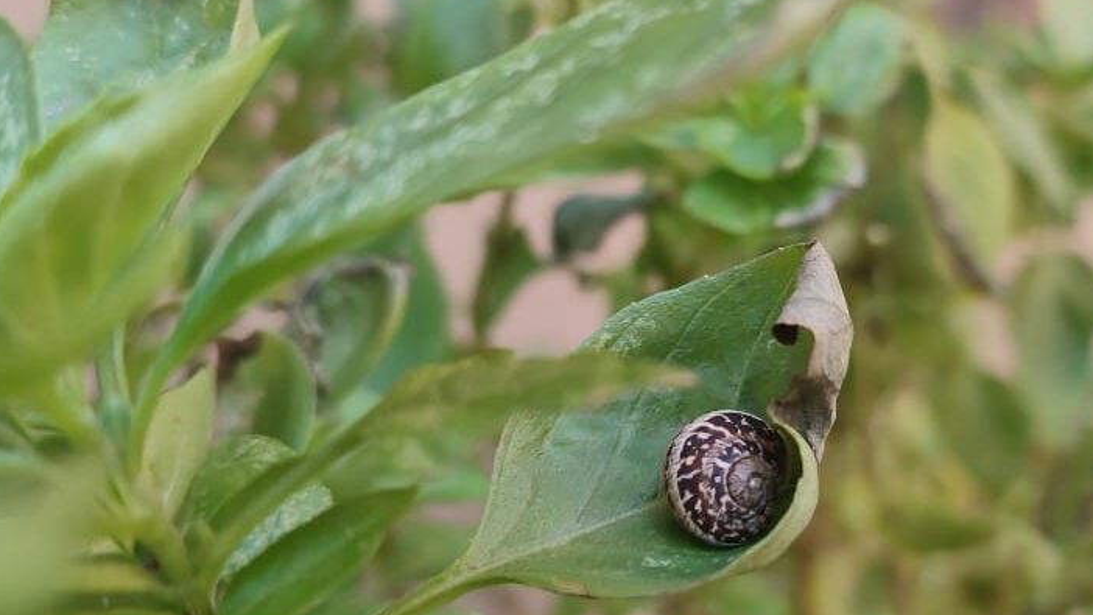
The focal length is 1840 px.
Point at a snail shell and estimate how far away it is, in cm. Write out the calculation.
Pixel: (729, 478)
Opposite edges: (720, 547), (735, 411)
Span in the image = sqrt((735 - 720)^2 + (547 - 411)^2) = 137 px
Actual span ≈ 1.3 cm
Depth = focal length * actual span / span in the image = 1840 * 1.3 / 137 = 17.5 cm
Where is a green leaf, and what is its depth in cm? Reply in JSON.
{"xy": [536, 106], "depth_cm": 15.4}
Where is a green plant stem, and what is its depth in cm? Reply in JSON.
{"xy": [416, 607], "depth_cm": 18.9}
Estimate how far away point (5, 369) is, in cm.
13.5
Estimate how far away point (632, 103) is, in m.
0.145
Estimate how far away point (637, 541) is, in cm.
18.6
